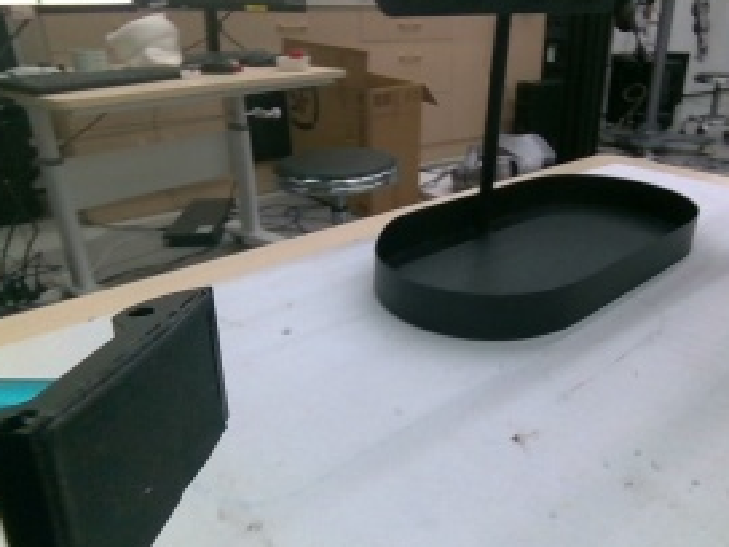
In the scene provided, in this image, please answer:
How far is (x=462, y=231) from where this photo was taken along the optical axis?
0.48 metres

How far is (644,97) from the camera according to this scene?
3386 mm

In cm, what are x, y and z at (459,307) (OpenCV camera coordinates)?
(5.4, 1.9, 32.5)

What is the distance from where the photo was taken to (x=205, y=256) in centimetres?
211.6

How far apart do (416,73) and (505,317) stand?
275.7 cm

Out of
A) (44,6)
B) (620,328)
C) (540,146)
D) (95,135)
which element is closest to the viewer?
(620,328)

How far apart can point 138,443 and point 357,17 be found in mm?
2790

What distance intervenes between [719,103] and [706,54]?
0.42 metres

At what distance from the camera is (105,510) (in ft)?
0.21

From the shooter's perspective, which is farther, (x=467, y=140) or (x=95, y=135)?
(x=467, y=140)

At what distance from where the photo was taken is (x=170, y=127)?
2.14m

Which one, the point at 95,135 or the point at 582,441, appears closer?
the point at 582,441

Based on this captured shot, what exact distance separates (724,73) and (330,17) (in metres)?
2.75

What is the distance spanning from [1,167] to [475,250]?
235.1 centimetres

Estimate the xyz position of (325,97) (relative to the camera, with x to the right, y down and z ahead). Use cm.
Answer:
(-13.7, -65.7, 222.7)

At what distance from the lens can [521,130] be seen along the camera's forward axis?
3.03 m

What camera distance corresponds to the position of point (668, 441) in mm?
243

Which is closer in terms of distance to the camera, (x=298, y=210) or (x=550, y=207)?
(x=550, y=207)

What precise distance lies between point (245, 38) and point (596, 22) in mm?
1330

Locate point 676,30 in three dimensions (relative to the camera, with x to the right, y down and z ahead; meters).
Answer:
(2.018, -1.576, 3.536)

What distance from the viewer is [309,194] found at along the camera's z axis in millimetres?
1370

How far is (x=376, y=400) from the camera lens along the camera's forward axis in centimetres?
28.6

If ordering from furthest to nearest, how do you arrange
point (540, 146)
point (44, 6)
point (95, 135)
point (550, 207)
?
point (540, 146) > point (95, 135) > point (44, 6) > point (550, 207)
